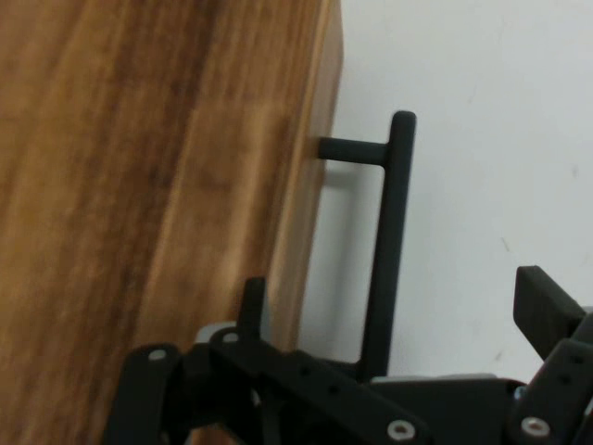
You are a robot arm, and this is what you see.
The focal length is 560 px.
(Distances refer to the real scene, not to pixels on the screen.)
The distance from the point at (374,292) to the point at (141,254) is 121 mm.
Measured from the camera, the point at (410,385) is 116 mm away.
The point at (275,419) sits 109 mm from the camera.
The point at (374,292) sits 294 mm from the camera.
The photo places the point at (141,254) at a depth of 245 mm.
